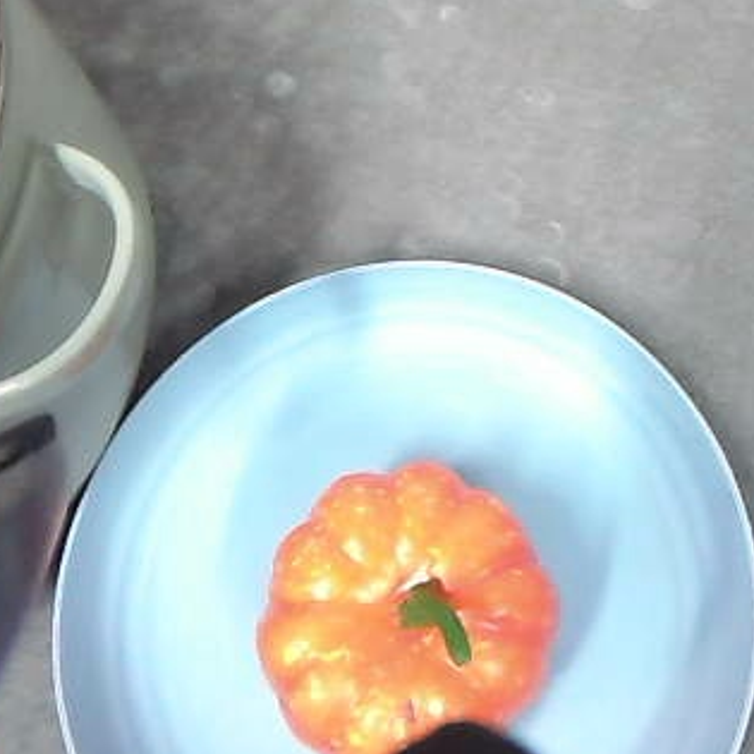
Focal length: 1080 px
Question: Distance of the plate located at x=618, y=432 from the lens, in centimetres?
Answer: 34.2 centimetres.

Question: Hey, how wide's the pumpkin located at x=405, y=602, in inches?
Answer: 2.9 inches.

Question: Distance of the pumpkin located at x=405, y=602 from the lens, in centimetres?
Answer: 27.3 centimetres.

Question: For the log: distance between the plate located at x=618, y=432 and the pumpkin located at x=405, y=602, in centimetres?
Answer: 9.9 centimetres.

